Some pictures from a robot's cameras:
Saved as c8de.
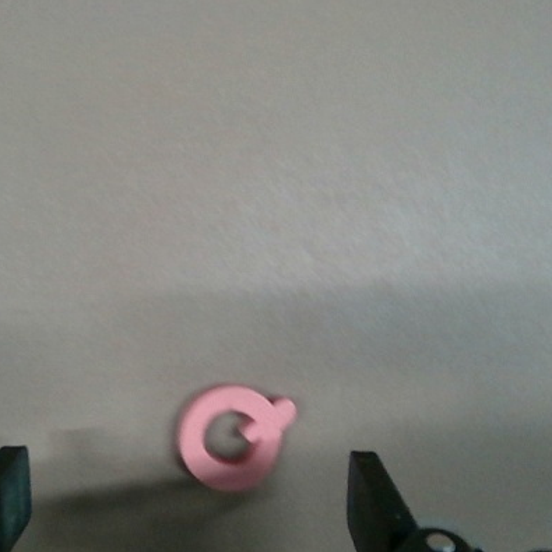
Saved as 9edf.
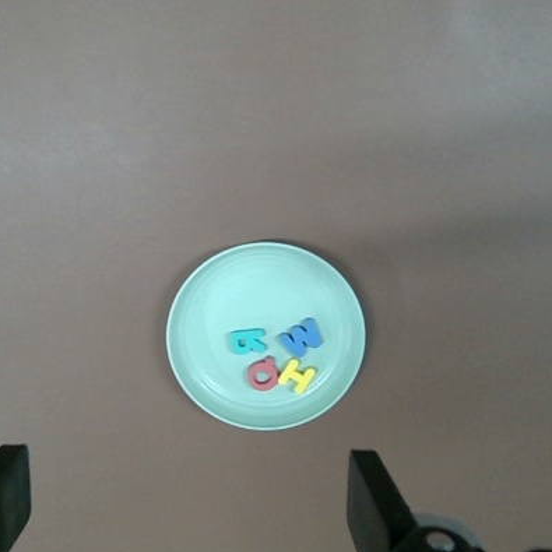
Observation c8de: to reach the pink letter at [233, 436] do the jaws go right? Yes.
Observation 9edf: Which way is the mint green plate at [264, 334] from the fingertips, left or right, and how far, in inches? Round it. The side offset from the fingertips to the mint green plate at [264, 334] works out to 2 inches right.
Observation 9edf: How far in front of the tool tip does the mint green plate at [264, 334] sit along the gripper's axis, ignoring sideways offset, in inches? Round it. The forward offset of the mint green plate at [264, 334] from the gripper's fingertips along the gripper's pointing direction is 16 inches.
